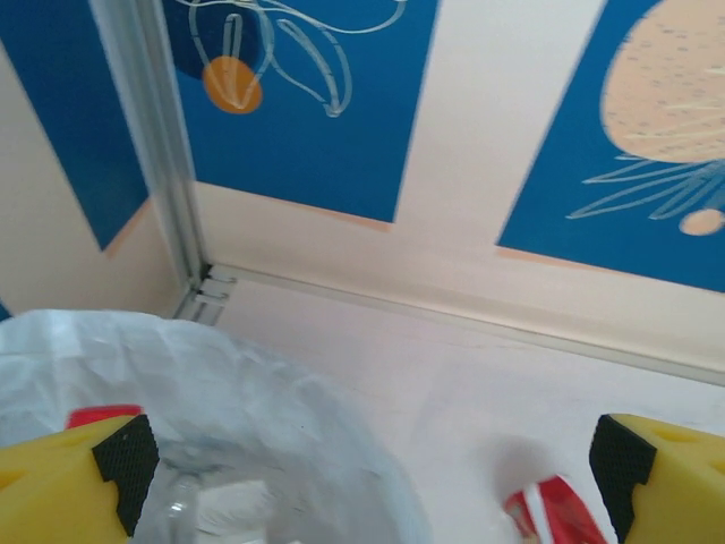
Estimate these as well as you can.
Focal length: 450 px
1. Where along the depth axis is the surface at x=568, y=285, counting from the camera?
55.1 cm
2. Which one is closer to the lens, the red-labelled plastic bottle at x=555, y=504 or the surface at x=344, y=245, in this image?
the red-labelled plastic bottle at x=555, y=504
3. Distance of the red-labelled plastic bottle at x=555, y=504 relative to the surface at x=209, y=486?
30.2 cm
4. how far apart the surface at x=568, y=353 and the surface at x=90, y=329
56.1 cm
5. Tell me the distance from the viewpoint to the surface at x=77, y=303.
43.1 cm
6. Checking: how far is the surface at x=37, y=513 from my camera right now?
6.4 cm
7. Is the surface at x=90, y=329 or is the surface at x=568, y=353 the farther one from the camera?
the surface at x=568, y=353
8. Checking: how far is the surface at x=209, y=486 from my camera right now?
28.2 cm
